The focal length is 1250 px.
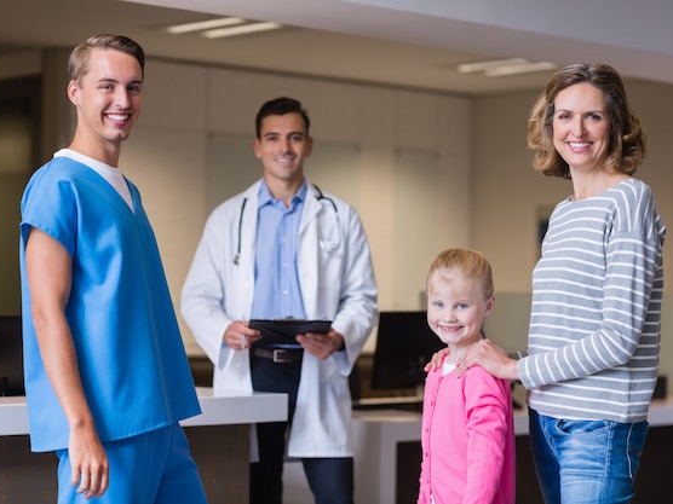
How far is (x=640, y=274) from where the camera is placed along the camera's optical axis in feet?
7.58

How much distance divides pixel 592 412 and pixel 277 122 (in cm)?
215

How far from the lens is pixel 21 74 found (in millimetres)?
8315

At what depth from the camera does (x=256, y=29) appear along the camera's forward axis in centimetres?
733

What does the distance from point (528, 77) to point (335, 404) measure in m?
5.31

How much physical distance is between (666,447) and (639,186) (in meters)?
4.09

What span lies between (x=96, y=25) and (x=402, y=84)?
118 inches

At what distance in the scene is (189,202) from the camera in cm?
839

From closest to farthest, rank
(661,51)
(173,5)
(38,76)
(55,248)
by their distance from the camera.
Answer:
(55,248), (173,5), (661,51), (38,76)

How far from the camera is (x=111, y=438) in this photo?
2.38 metres

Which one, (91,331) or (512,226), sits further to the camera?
(512,226)

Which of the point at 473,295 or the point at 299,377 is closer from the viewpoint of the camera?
the point at 473,295

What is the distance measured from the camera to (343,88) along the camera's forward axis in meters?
9.18

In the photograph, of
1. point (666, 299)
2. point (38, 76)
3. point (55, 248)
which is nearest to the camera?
point (55, 248)

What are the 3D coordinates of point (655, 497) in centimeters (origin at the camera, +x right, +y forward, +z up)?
(157, 614, -121)

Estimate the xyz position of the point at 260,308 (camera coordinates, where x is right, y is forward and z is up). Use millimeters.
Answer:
(-254, 4208, -191)

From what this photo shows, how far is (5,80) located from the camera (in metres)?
8.47

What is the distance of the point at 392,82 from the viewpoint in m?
9.44

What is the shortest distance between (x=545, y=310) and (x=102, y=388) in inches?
34.3

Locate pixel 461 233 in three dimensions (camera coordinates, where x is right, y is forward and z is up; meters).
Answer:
(1.00, 10.02, 0.15)

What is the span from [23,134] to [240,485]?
5.02 metres

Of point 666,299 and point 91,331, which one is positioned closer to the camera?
point 91,331

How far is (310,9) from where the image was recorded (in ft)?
13.3
